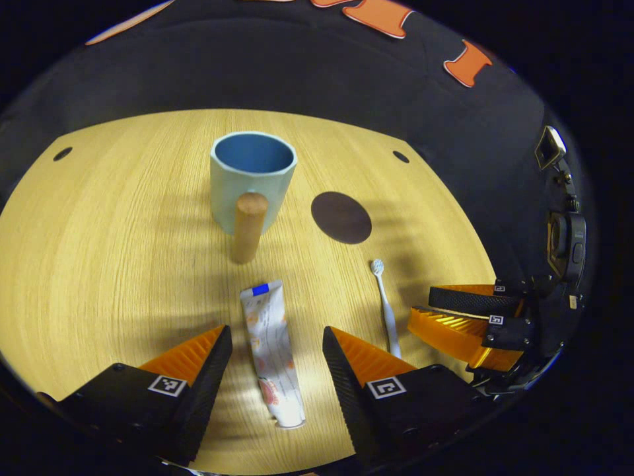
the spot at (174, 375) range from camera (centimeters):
6.1
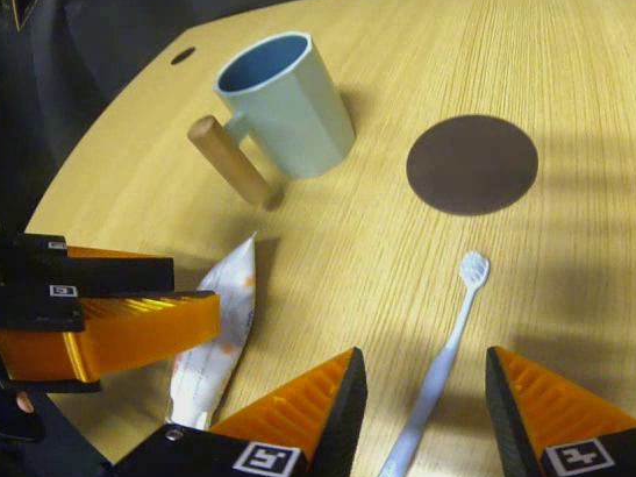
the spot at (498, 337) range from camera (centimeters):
18.6
